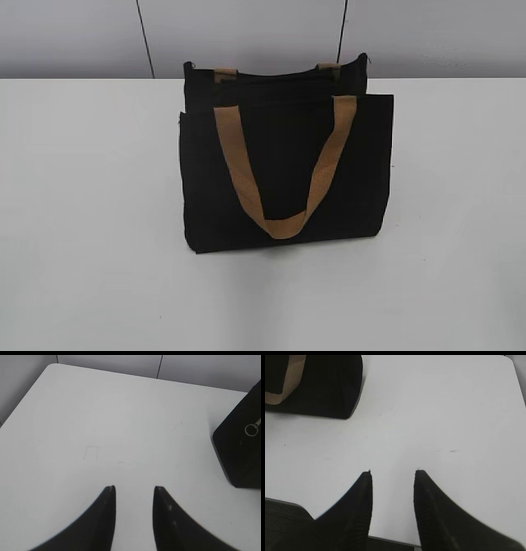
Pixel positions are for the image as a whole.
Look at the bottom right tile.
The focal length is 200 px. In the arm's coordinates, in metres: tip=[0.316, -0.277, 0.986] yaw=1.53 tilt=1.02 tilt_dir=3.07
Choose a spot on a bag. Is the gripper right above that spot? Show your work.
Bag: at (326, 385)
Where the gripper would land: (384, 542)
Error right in the picture ≈ -0.109 m
Error up in the picture ≈ 0.243 m
Picture right, in the arm's axes = (cos(yaw), sin(yaw)) = (cos(1.53), sin(1.53)) = (0.041, 0.999)
Picture up, in the arm's axes = (-sin(yaw), cos(yaw)) = (-0.999, 0.041)
Move = error right · picture right + error up · picture up = -0.109 · (0.041, 0.999) + 0.243 · (-0.999, 0.041) = (-0.247, -0.099) m
Target = tip + move = (0.316, -0.277) + (-0.247, -0.099) = (0.069, -0.376) m
Length of the move = √((-0.247)² + (-0.099)²) = 0.266 m
Lined up (within 0.02 m)? 0.266 ≥ 0.02, so no
